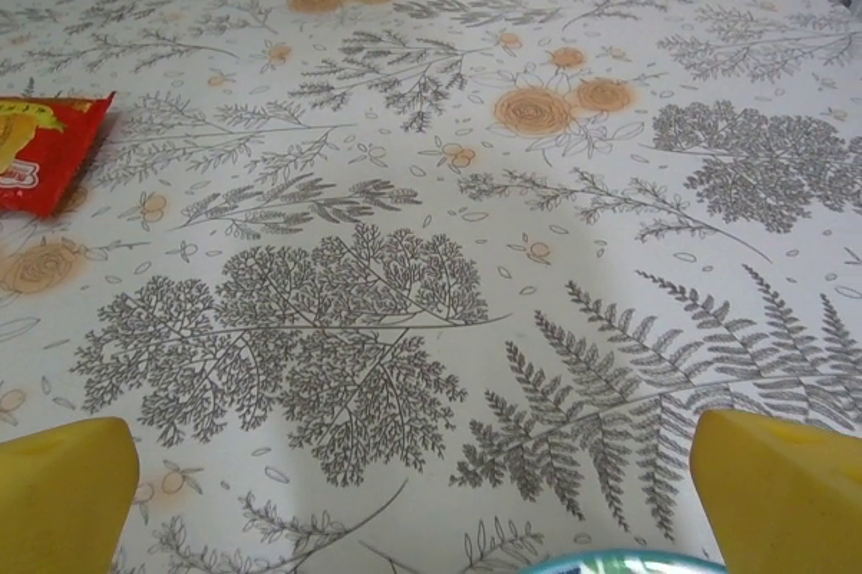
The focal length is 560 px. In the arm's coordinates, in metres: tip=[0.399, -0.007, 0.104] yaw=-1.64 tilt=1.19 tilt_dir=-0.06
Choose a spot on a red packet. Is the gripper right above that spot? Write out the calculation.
Red packet: pixel (16, 151)
Where the gripper would land: (425, 568)
Gap right in the image: about -0.187 m
Gap up in the image: about 0.172 m
Image right, in the arm's axes = (cos(yaw), sin(yaw)) = (cos(-1.64), sin(-1.64)) = (-0.069, -0.998)
Image up, in the arm's axes = (-sin(yaw), cos(yaw)) = (0.998, -0.069)
Move = gap right * image right + gap up * image up = -0.187 * (-0.069, -0.998) + 0.172 * (0.998, -0.069) = (0.185, 0.175) m
New position = tip + move = (0.399, -0.007) + (0.185, 0.175) = (0.584, 0.168) m
Length of the move = sqrt(0.185^2 + 0.175^2) = 0.255 m
Lined up (within 0.02 m)? 0.255 >= 0.02, so no
